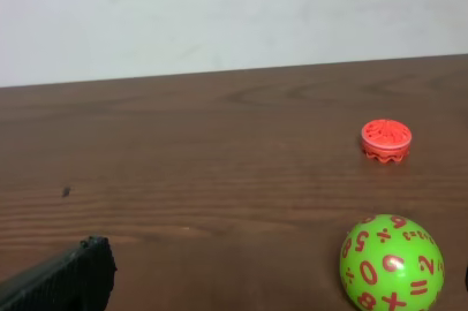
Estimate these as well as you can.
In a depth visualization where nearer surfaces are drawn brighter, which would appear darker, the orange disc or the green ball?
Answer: The orange disc
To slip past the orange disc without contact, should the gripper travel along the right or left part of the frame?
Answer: Left
